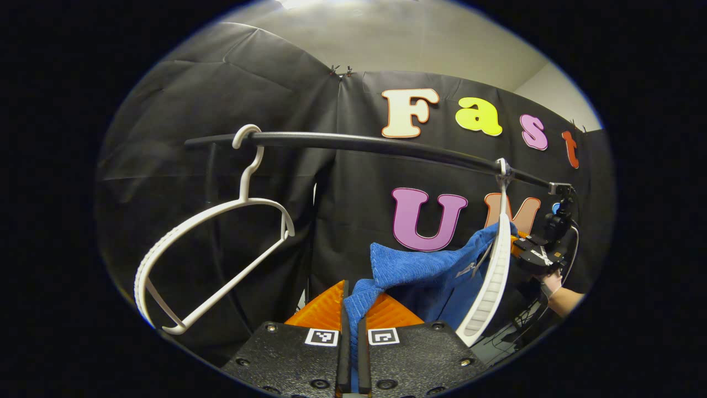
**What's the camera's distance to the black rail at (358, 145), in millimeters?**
It's about 162 mm away.

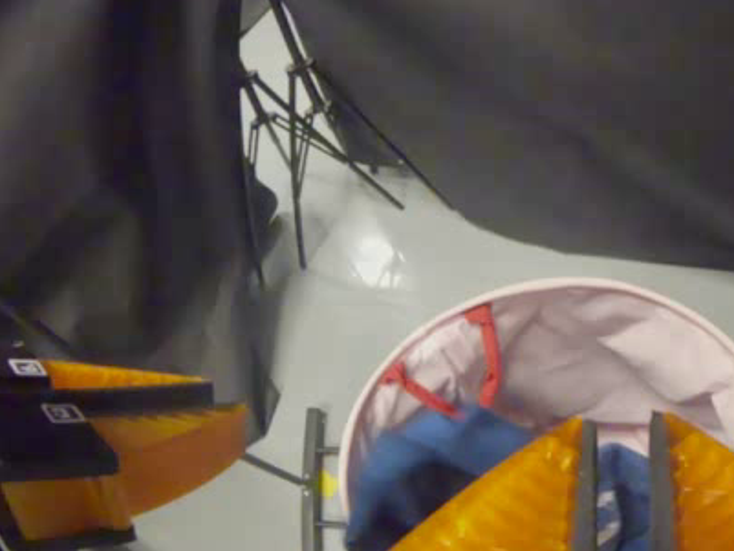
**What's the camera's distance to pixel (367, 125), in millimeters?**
It's about 1017 mm away.

